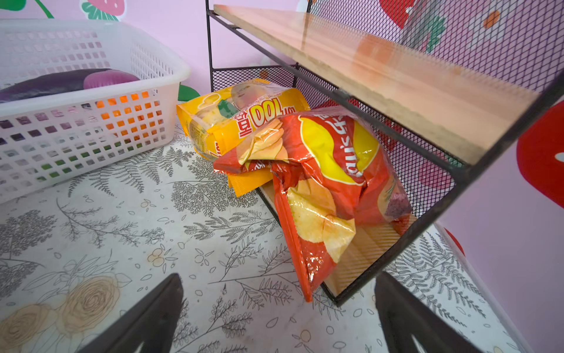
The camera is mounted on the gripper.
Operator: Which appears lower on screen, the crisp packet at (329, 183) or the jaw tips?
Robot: The jaw tips
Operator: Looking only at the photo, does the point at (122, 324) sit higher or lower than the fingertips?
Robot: Lower
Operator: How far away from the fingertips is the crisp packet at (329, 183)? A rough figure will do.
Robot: Roughly 7cm
